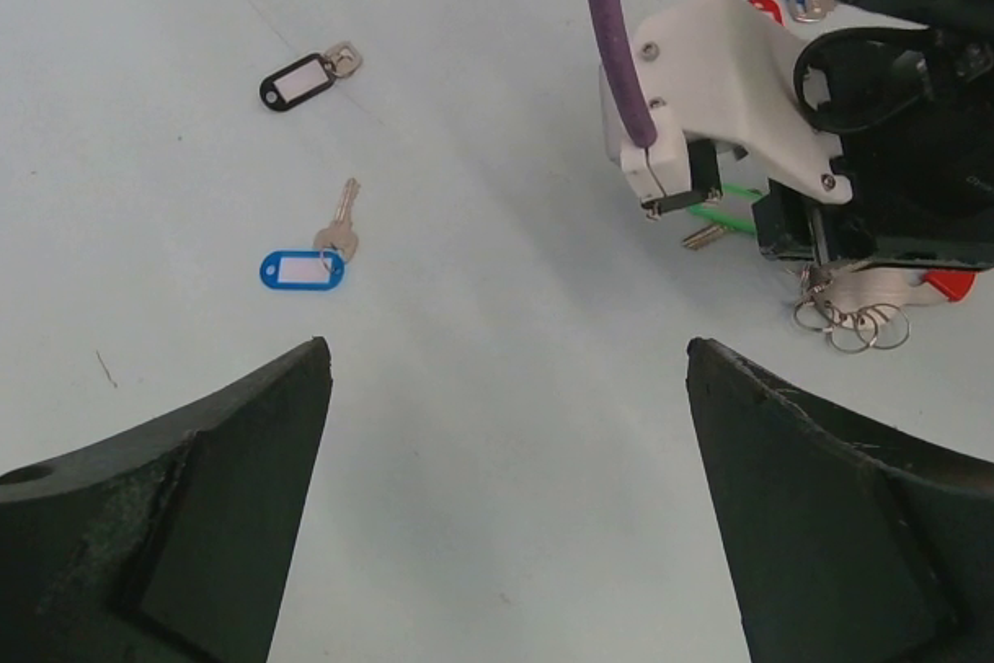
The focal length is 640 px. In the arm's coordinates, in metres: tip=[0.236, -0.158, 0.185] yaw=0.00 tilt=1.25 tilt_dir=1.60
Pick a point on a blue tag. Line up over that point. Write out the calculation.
Blue tag: at (288, 270)
Going straight down, the gripper lands at: (543, 444)
Gap right in the image ≈ -0.138 m
Gap up in the image ≈ 0.096 m
Image right, in the arm's axes = (cos(yaw), sin(yaw)) = (cos(0.00), sin(0.00)) = (1.000, 0.000)
Image up, in the arm's axes = (-sin(yaw), cos(yaw)) = (0.000, 1.000)
Move = gap right × image right + gap up × image up = -0.138 × (1.000, 0.000) + 0.096 × (0.000, 1.000) = (-0.138, 0.096) m
New position = tip + move = (0.236, -0.158) + (-0.138, 0.096) = (0.098, -0.062) m
Distance to move = √((-0.138)² + 0.096²) = 0.168 m
Lined up already (within 0.02 m)? 0.168 ≥ 0.02, so no
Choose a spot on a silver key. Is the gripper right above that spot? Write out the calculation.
Silver key: at (335, 237)
Going straight down, the gripper lands at: (543, 444)
Gap right in the image ≈ -0.113 m
Gap up in the image ≈ 0.114 m
Image right, in the arm's axes = (cos(yaw), sin(yaw)) = (cos(0.00), sin(0.00)) = (1.000, 0.000)
Image up, in the arm's axes = (-sin(yaw), cos(yaw)) = (0.000, 1.000)
Move = gap right × image right + gap up × image up = -0.113 × (1.000, 0.000) + 0.114 × (0.000, 1.000) = (-0.113, 0.114) m
New position = tip + move = (0.236, -0.158) + (-0.113, 0.114) = (0.123, -0.044) m
Distance to move = √((-0.113)² + 0.114²) = 0.161 m
Lined up (within 0.02 m)? 0.161 ≥ 0.02, so no
